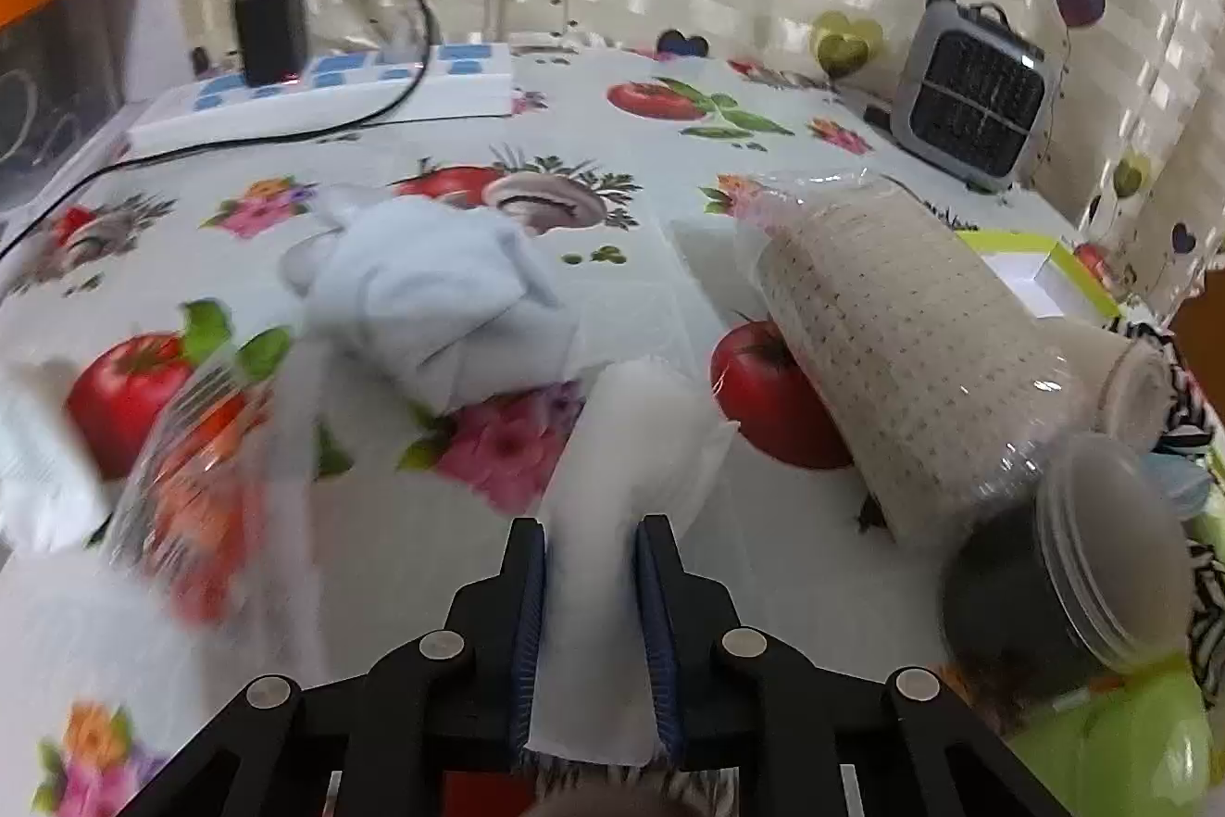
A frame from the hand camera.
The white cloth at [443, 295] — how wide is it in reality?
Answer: Roughly 7.9cm.
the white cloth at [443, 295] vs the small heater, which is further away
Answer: That would be the small heater.
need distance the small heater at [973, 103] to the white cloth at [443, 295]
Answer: My estimate is 41.1cm.
